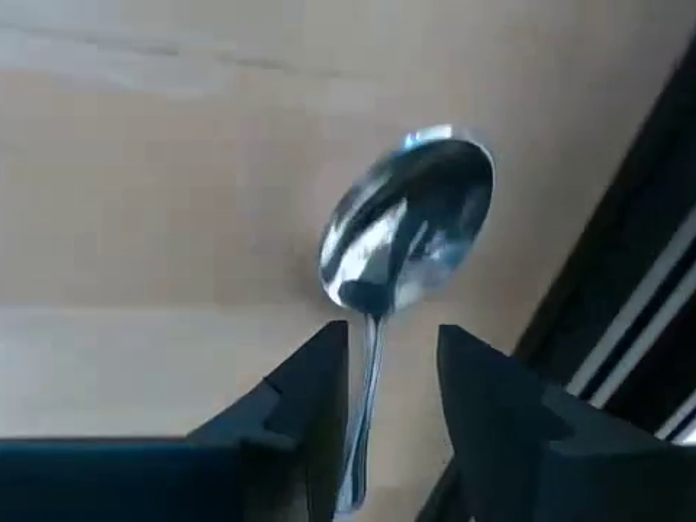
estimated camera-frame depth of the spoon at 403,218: 10.4 centimetres
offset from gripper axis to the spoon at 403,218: 0.1 centimetres right; 2.8 centimetres up
